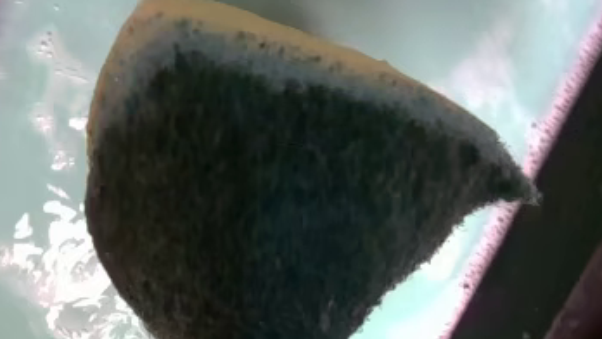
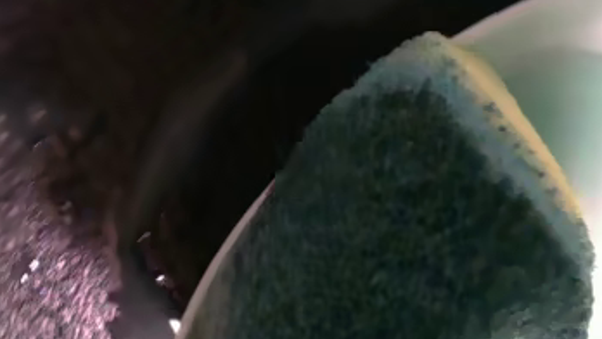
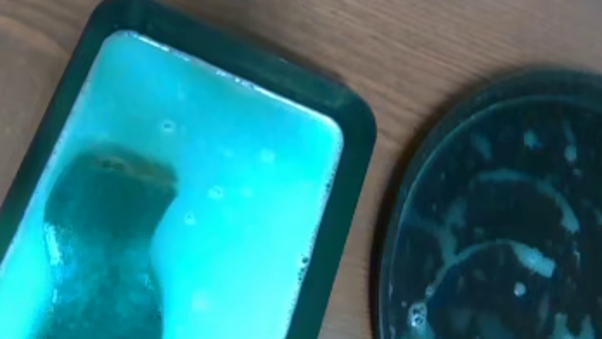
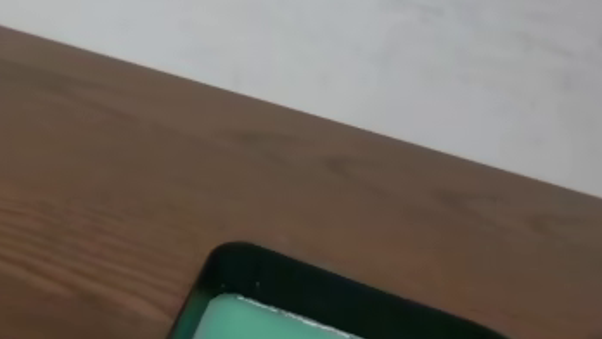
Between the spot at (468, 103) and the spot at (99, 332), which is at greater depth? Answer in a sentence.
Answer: Looking at the spot at (468, 103) and the spot at (99, 332), the one further back is the spot at (468, 103).
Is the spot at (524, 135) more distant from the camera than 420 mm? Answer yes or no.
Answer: Yes
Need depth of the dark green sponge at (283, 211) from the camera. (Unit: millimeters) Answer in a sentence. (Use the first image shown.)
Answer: By my estimate, the dark green sponge at (283, 211) is 69 mm from the camera.
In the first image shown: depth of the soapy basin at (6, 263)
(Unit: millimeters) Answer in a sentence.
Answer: The distance from the camera to the soapy basin at (6, 263) comes out to 167 mm.
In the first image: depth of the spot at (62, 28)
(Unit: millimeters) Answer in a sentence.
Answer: By my estimate, the spot at (62, 28) is 153 mm from the camera.
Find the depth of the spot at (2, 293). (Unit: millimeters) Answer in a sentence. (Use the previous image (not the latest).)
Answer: Looking through the camera, the spot at (2, 293) is about 289 mm away.
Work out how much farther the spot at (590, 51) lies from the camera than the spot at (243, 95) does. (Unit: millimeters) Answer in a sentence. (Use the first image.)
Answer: The front-to-back separation from the spot at (243, 95) back to the spot at (590, 51) is 113 mm.
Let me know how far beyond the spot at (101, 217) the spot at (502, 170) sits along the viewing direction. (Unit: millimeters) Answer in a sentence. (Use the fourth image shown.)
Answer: From the viewpoint, the spot at (502, 170) is farther than the spot at (101, 217) by approximately 274 mm.
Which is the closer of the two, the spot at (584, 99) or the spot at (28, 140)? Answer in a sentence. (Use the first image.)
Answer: Comparing the spot at (584, 99) with the spot at (28, 140), the nearer to the camera is the spot at (28, 140).
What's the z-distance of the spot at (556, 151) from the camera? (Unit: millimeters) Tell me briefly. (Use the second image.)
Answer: The spot at (556, 151) sits 96 mm from the camera.
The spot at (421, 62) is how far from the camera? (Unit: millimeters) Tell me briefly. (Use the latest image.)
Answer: The scene depth at the spot at (421, 62) is 593 mm.
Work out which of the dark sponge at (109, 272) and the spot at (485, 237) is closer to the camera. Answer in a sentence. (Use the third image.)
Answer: Out of the dark sponge at (109, 272) and the spot at (485, 237), closest to the camera is the dark sponge at (109, 272).
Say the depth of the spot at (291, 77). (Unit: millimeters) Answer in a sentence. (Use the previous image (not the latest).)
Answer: From the lens, the spot at (291, 77) is about 376 mm away.
